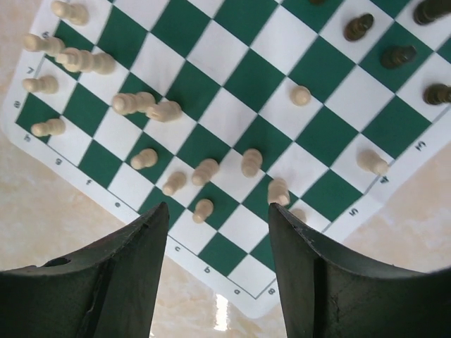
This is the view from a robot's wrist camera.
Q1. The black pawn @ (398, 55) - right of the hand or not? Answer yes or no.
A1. yes

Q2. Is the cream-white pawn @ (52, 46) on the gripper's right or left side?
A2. left

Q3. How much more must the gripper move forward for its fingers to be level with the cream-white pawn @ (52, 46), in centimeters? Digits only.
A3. 14.9

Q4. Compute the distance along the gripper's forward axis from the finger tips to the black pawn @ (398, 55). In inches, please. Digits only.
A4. 3.7

